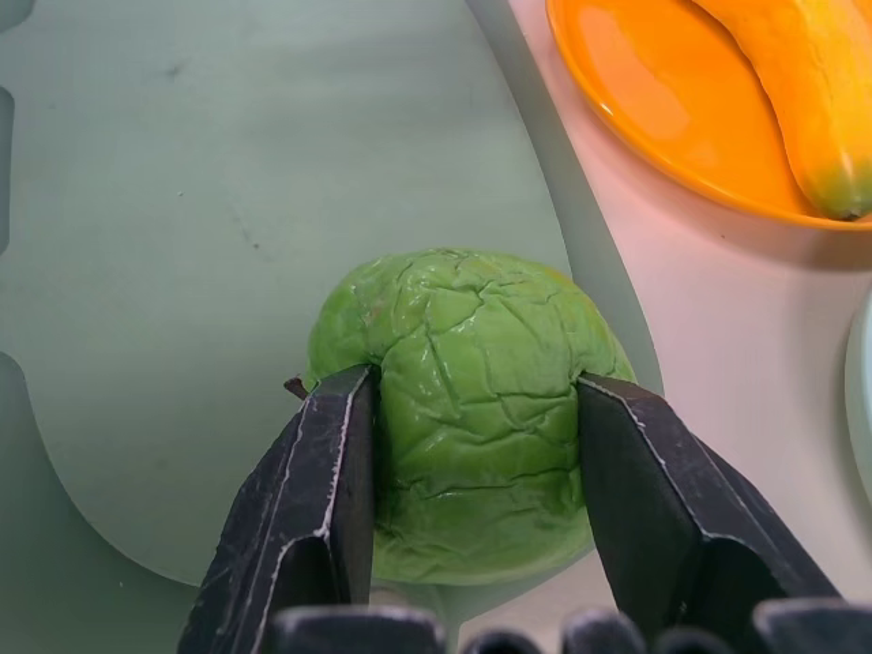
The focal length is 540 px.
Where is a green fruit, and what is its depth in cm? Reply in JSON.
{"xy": [483, 339], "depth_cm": 8.6}
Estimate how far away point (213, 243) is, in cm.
16.9
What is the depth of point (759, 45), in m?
0.219
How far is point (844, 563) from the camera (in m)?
0.160
